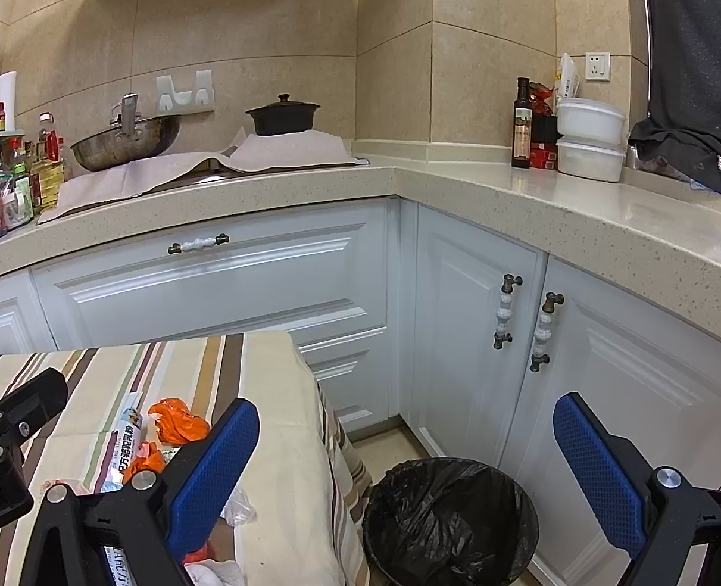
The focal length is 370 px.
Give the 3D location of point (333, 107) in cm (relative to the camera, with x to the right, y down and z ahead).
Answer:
(-11.0, -64.6, 116.2)

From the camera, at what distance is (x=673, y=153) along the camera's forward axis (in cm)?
55.1

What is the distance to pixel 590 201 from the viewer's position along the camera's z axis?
0.40 m

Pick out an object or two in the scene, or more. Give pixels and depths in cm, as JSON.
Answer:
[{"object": "lined bin", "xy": [451, 524], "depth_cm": 53.1}]

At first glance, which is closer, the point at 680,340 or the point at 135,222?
the point at 680,340

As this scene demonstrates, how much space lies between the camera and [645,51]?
0.61 metres

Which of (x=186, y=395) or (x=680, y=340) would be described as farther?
(x=186, y=395)

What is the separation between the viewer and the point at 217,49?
93.0 centimetres

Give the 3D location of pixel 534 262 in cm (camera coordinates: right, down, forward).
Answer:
(22.9, -4.1, 44.4)

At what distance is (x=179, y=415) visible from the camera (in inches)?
12.90

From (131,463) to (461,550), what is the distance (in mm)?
523

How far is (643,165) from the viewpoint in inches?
26.56

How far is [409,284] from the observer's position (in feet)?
2.67

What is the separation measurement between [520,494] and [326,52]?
1355 mm

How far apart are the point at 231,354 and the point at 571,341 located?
473mm

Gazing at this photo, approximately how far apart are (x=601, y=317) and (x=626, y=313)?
0.04m

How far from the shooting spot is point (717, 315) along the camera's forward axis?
0.650 feet
